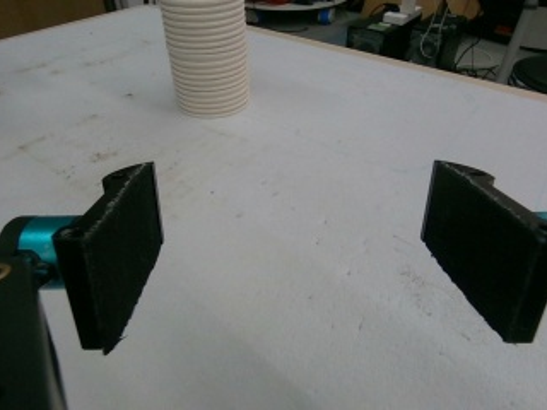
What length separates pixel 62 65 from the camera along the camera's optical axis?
0.439 meters

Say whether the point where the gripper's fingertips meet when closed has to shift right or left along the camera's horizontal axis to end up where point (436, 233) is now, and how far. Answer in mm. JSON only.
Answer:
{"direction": "right", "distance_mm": 44}

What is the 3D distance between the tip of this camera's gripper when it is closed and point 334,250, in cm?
11.0

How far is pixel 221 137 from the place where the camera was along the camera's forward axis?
1.028ft

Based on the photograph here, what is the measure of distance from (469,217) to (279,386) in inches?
4.26

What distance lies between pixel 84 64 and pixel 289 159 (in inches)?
12.58

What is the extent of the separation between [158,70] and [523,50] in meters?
1.683

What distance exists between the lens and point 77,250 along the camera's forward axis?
0.230 feet

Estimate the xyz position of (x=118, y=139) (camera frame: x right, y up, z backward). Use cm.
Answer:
(-13.2, 5.6, -31.2)

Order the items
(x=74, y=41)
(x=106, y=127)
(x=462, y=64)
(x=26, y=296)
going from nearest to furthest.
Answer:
1. (x=26, y=296)
2. (x=106, y=127)
3. (x=74, y=41)
4. (x=462, y=64)

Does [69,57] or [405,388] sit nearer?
[405,388]

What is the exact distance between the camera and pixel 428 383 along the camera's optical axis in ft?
0.524

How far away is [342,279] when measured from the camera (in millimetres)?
201

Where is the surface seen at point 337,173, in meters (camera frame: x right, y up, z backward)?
(0.047, 0.023, -0.273)

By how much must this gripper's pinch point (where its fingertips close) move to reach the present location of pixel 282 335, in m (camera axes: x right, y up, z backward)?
(-0.001, -0.054, -0.064)

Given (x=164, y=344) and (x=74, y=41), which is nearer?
(x=164, y=344)

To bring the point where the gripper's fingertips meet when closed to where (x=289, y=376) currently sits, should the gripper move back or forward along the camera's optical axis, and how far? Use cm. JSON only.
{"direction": "forward", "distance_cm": 4.9}

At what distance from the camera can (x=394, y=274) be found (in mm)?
204

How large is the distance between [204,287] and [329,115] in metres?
0.211

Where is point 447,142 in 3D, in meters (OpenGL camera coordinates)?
(0.140, 0.051, -0.304)

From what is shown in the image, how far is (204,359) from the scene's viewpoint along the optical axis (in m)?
0.167

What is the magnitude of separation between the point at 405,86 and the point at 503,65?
149.6cm

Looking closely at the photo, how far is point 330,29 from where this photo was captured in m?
2.435

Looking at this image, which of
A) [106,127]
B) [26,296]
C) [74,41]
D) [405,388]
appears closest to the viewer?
[26,296]

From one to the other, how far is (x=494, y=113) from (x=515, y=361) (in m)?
0.250

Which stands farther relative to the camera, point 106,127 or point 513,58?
point 513,58

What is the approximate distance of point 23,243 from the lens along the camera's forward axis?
79 mm
